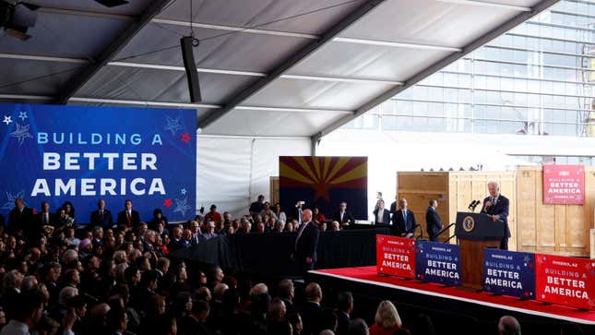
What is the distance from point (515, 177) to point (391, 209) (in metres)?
3.50

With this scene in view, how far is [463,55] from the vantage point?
68.7 feet

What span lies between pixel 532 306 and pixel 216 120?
1498cm

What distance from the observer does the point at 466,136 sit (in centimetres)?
2969

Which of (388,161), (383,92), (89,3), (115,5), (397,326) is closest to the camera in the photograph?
(397,326)

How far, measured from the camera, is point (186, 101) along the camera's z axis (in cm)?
2162

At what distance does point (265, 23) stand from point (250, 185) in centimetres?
821

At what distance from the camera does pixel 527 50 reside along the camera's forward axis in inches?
1355

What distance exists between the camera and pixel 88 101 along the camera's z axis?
67.3 ft

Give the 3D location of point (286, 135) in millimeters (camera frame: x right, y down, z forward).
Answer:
(-350, -1022, 25047)

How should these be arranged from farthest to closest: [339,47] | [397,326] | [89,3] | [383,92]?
[383,92] > [339,47] > [89,3] > [397,326]

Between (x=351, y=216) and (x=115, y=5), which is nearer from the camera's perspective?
(x=115, y=5)

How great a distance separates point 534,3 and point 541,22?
716 inches

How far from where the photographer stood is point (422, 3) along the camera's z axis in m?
17.7

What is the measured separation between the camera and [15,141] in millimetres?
16547

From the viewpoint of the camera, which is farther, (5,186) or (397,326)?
(5,186)

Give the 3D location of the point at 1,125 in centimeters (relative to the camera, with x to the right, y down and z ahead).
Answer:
(-615, -86, 1644)

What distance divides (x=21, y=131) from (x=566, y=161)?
28769 mm

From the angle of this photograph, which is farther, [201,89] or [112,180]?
[201,89]

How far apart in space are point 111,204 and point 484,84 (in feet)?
68.6

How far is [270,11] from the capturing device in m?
16.9

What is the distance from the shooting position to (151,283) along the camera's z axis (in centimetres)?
828

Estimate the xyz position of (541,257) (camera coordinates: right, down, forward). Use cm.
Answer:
(275, 101, 893)
